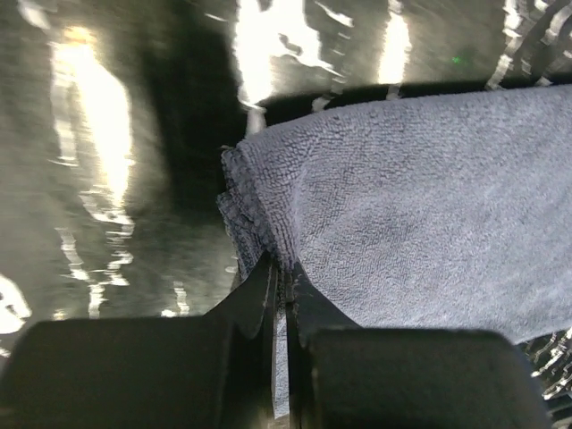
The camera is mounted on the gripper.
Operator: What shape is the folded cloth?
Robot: Roughly rectangular
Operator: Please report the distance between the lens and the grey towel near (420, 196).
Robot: 14.8 cm
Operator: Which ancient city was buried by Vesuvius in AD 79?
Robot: Pompeii was buried by the eruption of Vesuvius in AD 79.
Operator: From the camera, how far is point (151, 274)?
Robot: 14.2 cm
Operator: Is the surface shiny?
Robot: Yes, it's shiny
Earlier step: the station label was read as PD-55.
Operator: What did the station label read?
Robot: The station label read PD-55.
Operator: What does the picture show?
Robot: A dark two-fingered gripper is at the edge of a folded grey cloth lying on a dark, shiny surface with bright reflections.
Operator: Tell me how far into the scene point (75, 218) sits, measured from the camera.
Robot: 11.9 cm
